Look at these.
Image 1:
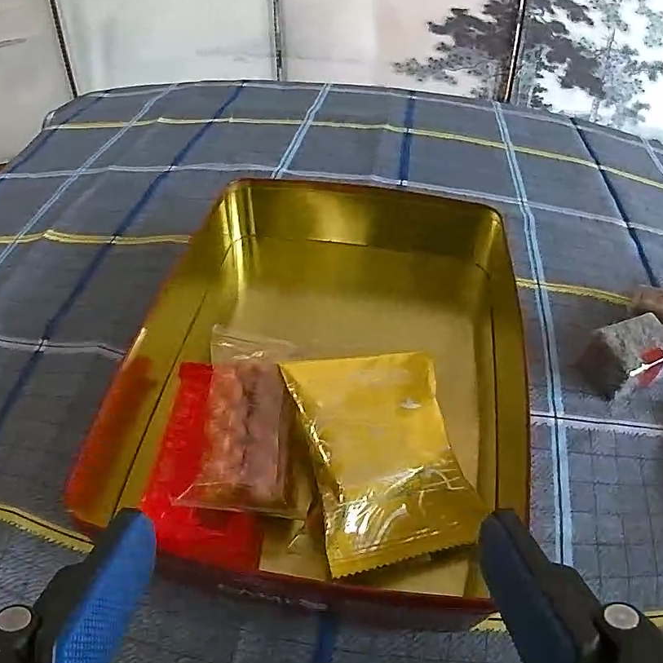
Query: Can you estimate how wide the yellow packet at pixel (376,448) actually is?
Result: 2.2 inches
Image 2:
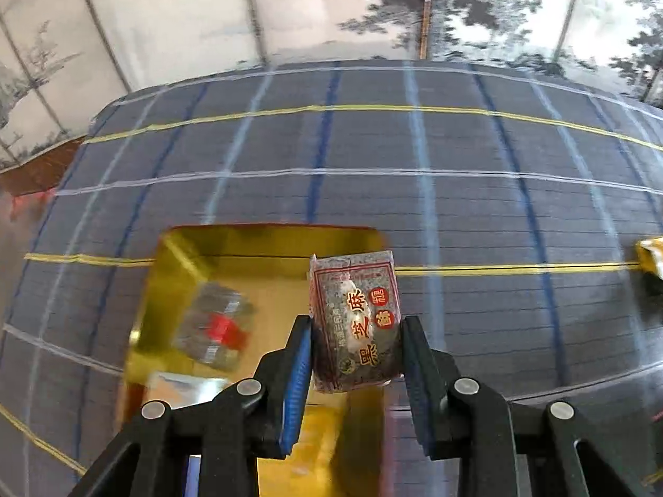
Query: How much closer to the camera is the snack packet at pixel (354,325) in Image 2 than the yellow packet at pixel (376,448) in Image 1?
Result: 3.3 inches
